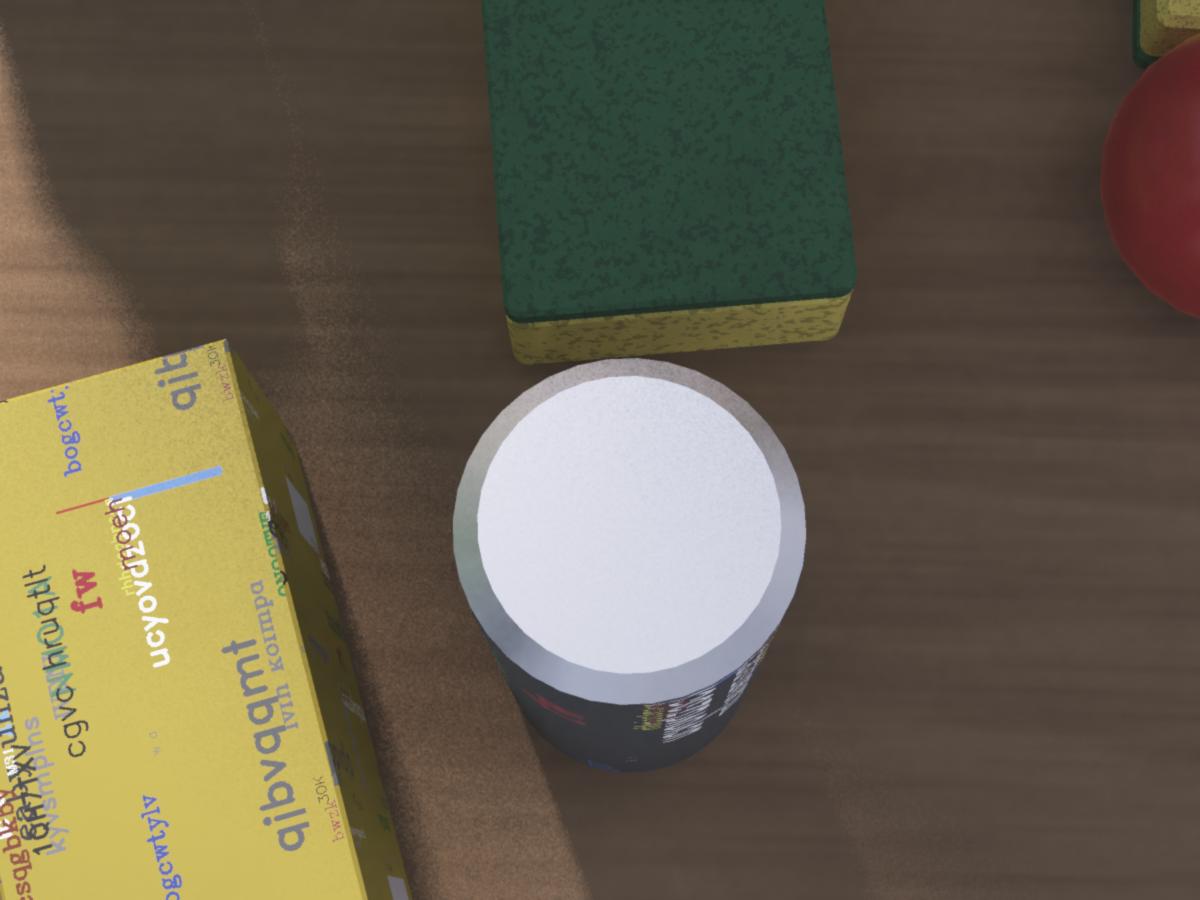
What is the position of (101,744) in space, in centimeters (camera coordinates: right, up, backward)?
(-8.7, -5.2, -33.7)

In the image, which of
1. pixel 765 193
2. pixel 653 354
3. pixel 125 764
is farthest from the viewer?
pixel 653 354

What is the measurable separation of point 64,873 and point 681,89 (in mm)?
200

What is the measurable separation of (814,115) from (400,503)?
0.123 meters

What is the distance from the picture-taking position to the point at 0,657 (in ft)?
1.117

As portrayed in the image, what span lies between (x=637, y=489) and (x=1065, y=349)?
177 mm

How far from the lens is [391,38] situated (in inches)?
17.70

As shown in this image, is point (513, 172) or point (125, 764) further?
point (513, 172)

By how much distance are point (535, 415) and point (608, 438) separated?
0.012m

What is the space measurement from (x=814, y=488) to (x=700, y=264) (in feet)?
0.196

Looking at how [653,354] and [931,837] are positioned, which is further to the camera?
[653,354]

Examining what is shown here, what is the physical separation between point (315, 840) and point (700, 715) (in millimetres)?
71

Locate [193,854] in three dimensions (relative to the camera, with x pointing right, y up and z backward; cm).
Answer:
(-7.0, -7.0, -33.2)

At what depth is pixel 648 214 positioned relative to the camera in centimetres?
39.9

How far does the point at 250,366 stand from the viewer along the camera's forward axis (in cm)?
43.1

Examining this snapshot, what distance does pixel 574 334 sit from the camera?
40.9 cm

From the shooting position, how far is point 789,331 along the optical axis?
420mm

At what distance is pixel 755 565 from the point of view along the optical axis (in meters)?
0.282

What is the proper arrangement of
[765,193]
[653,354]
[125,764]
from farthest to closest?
[653,354], [765,193], [125,764]

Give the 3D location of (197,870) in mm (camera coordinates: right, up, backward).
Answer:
(-69, -72, -331)

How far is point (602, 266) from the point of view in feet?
1.300

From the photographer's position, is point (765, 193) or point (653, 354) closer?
point (765, 193)

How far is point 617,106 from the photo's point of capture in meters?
0.405
